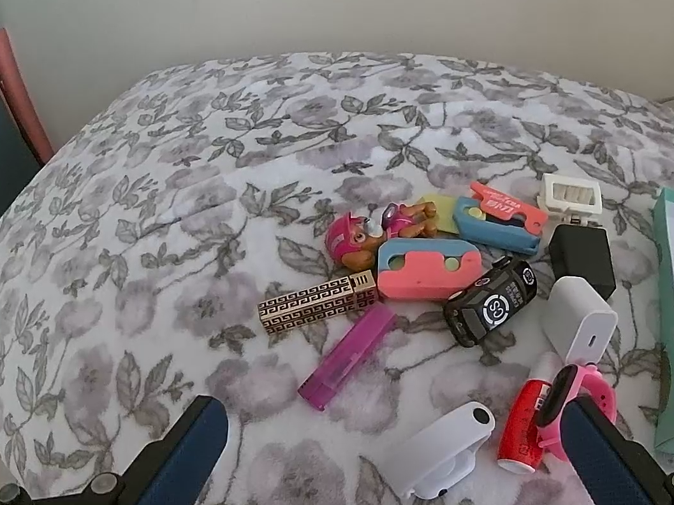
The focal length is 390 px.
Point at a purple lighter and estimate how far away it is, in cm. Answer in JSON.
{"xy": [347, 360], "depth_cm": 23.8}
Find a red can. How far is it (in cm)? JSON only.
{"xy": [525, 426], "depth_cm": 19.5}
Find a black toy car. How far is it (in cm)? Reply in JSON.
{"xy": [490, 309], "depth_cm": 22.8}
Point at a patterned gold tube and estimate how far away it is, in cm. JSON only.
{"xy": [318, 305], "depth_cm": 25.4}
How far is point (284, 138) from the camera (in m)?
0.402
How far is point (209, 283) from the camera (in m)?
0.288
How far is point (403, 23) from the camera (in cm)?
50.8
